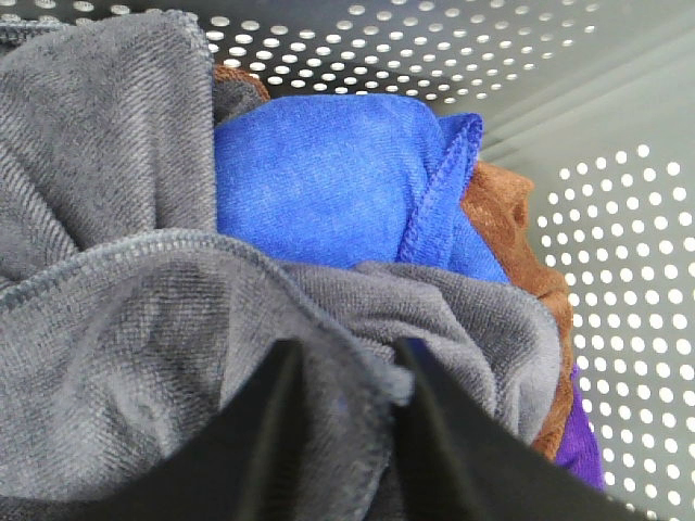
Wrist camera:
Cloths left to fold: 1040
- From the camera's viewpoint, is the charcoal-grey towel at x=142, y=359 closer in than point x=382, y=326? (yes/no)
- yes
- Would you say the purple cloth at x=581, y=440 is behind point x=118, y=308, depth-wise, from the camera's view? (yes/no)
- yes
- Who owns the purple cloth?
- I can't tell from the photo who owns it.
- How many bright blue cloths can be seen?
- One
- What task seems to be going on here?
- Handling cloths in a basket
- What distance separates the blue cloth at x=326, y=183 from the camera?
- about 18.7cm
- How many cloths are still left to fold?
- There are 1040 cloths left to fold.
